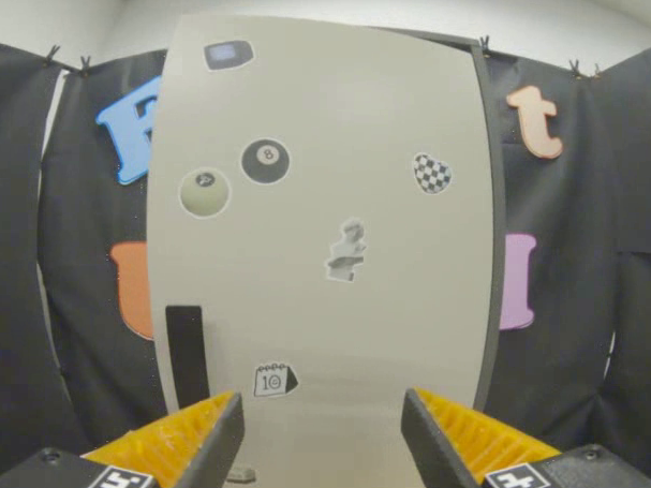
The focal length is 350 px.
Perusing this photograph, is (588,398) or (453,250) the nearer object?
(453,250)

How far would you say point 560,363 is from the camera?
0.899 meters

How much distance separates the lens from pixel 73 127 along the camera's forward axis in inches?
35.26

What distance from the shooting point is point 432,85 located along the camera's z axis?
352 millimetres

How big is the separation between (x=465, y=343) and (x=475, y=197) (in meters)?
0.187

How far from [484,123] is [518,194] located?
647 mm

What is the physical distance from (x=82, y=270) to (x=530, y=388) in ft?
4.748

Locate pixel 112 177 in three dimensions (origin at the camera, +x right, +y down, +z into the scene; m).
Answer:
(-0.634, -0.242, 0.901)

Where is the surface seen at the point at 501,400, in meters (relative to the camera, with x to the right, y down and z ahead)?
(0.567, 0.555, 0.910)

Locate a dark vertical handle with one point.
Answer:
(186, 354)

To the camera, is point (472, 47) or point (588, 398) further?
point (588, 398)

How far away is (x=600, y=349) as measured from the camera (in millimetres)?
877

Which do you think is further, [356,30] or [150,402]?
[150,402]

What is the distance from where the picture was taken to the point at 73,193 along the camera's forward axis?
0.868 m

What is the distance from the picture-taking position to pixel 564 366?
89.6 cm

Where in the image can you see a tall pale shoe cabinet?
(319, 277)

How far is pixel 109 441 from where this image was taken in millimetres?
792

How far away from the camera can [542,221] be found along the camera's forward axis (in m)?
0.897

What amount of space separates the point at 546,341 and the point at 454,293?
83.0 centimetres
